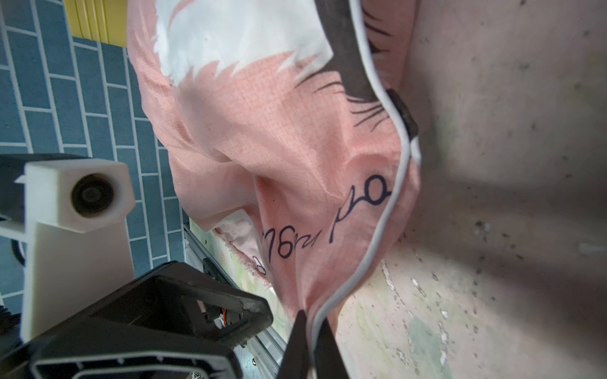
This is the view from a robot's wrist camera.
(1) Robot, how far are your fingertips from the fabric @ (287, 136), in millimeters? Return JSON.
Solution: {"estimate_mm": 81}
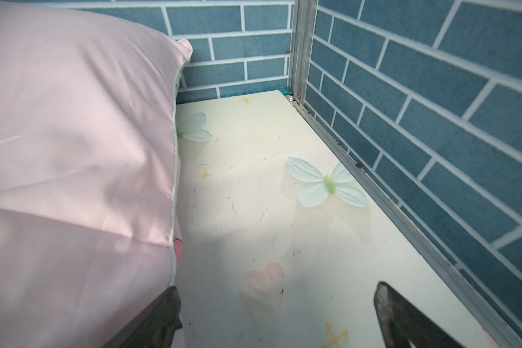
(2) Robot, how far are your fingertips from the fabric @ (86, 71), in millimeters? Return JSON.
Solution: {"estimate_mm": 182}
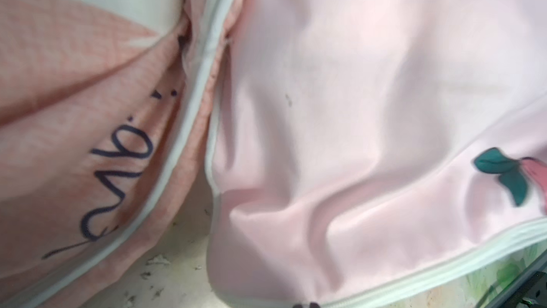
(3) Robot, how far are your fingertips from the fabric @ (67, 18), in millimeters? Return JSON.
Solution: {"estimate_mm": 109}
